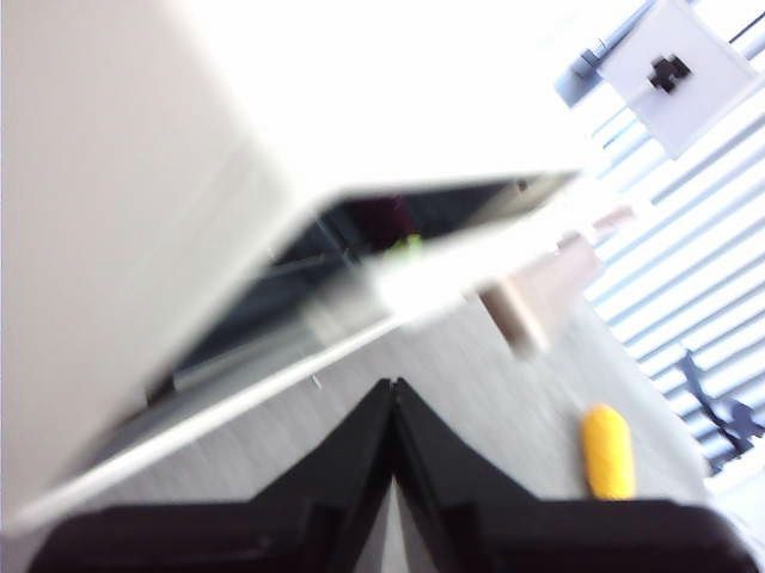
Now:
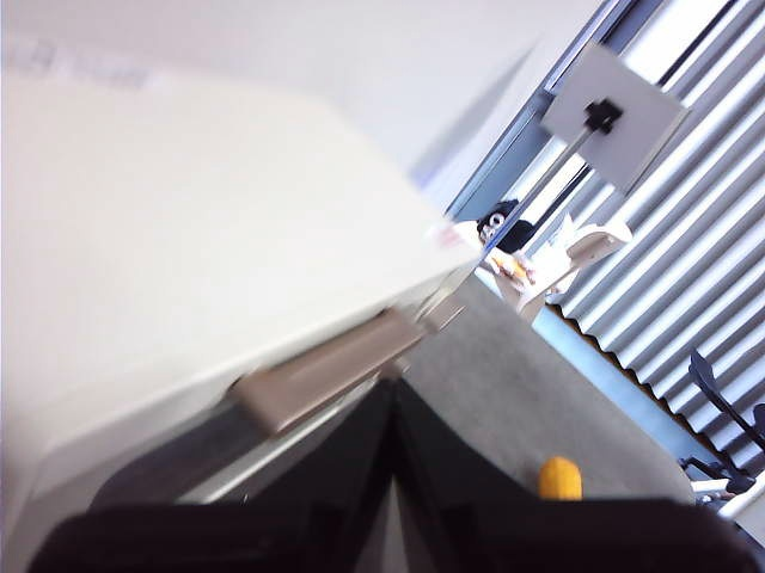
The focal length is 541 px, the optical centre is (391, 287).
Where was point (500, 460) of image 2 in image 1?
[546, 398]
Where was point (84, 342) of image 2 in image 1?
[328, 73]
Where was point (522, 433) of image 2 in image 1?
[564, 377]
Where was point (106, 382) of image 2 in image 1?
[363, 129]
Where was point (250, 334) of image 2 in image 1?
[469, 144]
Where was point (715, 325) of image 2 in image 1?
[708, 316]
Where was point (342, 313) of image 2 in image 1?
[532, 161]
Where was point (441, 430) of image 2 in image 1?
on the gripper
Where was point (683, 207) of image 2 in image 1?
[699, 193]
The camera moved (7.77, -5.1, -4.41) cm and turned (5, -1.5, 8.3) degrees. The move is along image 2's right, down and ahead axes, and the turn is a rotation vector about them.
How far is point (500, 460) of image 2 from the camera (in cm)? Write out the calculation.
Match in image 1: (546, 398)
Lens distortion: small
Corrected for the turn = (546, 398) rotated by (-5, 1.5, -8.3) degrees = (583, 424)
Parallax in x = 583 − 500 = 83 px
Pixels from centre = 583 − 391 = 192 px
Depth = (focal length × move right − pixels from centre × move ahead) ÷ parallax = (541 × 7.77 − 192 × (-4.41)) ÷ 83 = (4203.57 − (-846.72)) ÷ 83 = 5050.29 ÷ 83 = 60.8 cm
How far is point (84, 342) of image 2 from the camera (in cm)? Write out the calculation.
Match in image 1: (328, 73)
Lens distortion: small
Corrected for the turn = (328, 73) rotated by (-5, 1.5, -8.3) degrees = (318, 136)
Parallax in x = 318 − 84 = 234 px
Pixels from centre = 318 − 391 = -73 px
Depth = (focal length × move right − pixels from centre × move ahead) ÷ parallax = (541 × 7.77 − (-73) × (-4.41)) ÷ 234 = (4203.57 − 321.93) ÷ 234 = 3881.64 ÷ 234 = 16.6 cm
